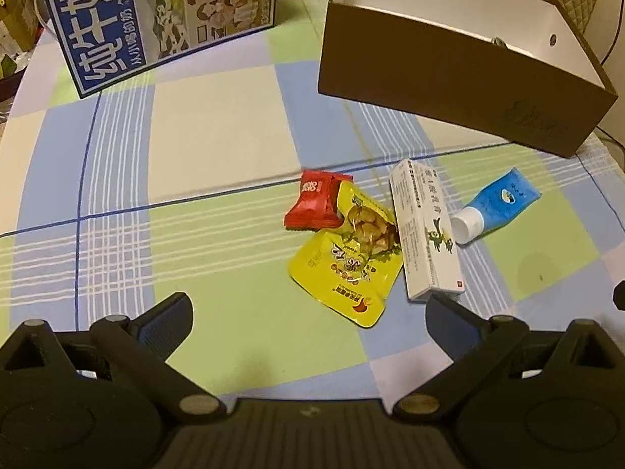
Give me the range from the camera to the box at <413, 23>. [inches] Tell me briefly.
The depth of the box at <413, 23> is 12.4 inches.
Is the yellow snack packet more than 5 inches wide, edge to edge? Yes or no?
no
